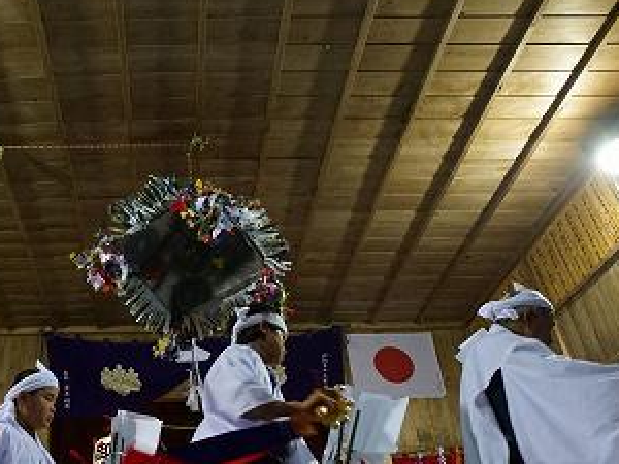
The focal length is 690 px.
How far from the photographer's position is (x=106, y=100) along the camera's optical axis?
19.5ft

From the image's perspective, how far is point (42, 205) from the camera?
6.91 metres

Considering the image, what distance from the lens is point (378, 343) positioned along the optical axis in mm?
8426

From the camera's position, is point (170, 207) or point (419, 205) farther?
point (419, 205)

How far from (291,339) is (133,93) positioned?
392cm

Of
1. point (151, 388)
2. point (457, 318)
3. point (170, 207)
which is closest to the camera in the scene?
point (170, 207)

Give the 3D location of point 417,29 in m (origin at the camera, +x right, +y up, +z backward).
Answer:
(0.80, 1.51, -5.75)

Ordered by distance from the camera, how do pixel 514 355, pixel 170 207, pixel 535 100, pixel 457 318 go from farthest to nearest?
1. pixel 457 318
2. pixel 535 100
3. pixel 170 207
4. pixel 514 355

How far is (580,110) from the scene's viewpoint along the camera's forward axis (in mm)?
6579

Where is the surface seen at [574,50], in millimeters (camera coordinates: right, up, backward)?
(2085, 1389, -6044)

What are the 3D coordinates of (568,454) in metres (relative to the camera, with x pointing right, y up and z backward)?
(0.85, -0.75, -2.27)

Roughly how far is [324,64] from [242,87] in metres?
0.70

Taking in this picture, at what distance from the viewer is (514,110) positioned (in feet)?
21.3

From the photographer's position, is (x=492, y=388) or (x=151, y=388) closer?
(x=492, y=388)

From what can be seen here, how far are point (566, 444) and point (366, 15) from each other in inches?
158

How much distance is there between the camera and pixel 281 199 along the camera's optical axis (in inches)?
283

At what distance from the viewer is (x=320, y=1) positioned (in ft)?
17.9

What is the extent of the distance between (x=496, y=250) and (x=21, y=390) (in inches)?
244

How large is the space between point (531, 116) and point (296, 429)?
493cm

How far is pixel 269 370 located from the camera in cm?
276

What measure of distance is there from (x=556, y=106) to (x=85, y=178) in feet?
14.3

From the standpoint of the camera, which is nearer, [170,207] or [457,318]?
[170,207]

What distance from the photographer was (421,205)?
752cm
